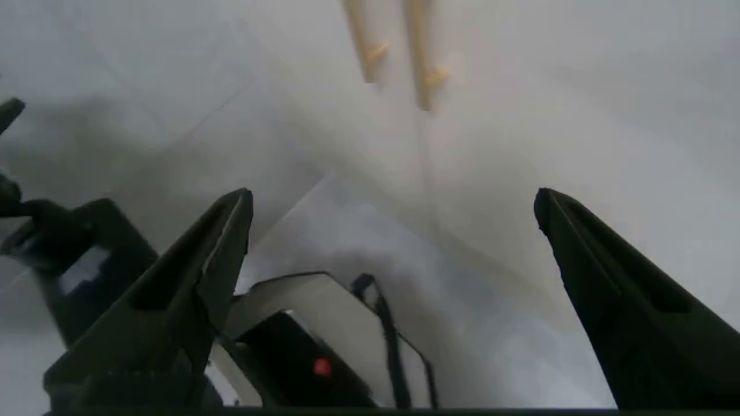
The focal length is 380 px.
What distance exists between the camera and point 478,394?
718 mm

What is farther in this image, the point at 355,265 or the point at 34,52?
the point at 355,265

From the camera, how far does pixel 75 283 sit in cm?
53.4

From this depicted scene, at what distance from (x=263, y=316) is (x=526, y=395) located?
20.28 inches

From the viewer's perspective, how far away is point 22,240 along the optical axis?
18.96 inches

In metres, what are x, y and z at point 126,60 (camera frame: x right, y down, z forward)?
(-0.375, -0.226, 0.578)

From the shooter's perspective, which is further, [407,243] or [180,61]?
[407,243]

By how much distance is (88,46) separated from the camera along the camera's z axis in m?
0.538

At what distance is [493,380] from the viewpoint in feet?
2.360

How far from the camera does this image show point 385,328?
696mm

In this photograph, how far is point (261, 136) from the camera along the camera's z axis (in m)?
0.833

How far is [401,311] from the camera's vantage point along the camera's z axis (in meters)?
0.831

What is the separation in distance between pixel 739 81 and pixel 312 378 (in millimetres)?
654

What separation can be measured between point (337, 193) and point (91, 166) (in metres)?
0.536

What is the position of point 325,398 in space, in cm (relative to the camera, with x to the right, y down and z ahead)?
(-7.3, 32.2, 63.1)

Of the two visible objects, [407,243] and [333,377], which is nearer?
[333,377]

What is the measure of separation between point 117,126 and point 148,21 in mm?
181

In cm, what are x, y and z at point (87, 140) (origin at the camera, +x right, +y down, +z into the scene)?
(-46.0, -10.8, 61.1)

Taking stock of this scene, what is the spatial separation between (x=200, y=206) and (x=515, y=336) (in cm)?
71.5

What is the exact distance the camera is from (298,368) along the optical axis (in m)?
0.665

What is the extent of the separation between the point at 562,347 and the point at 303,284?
516mm
